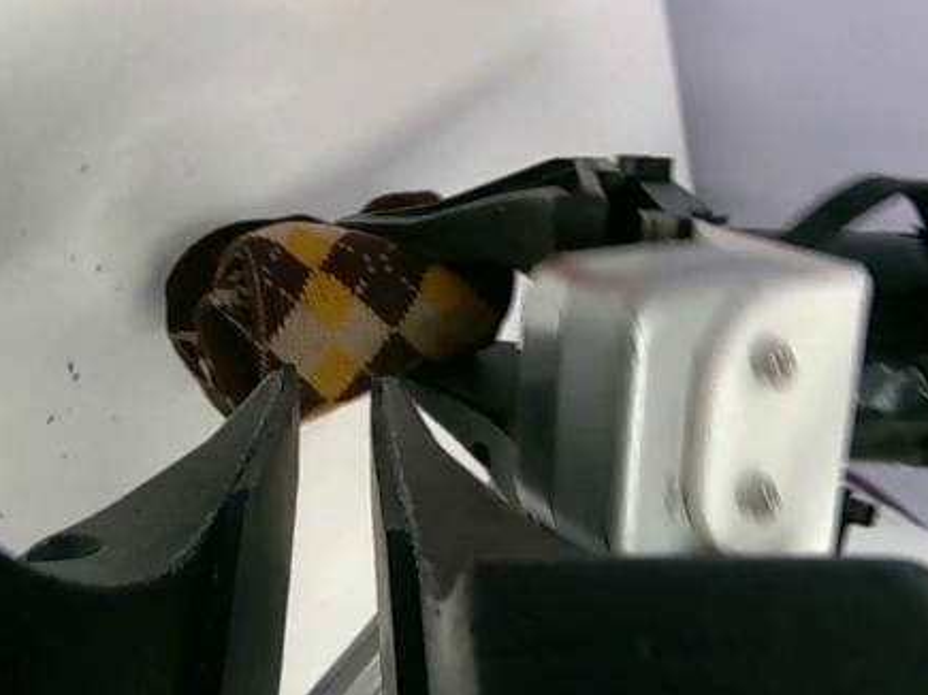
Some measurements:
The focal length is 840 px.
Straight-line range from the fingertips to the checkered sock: 7.0 centimetres.
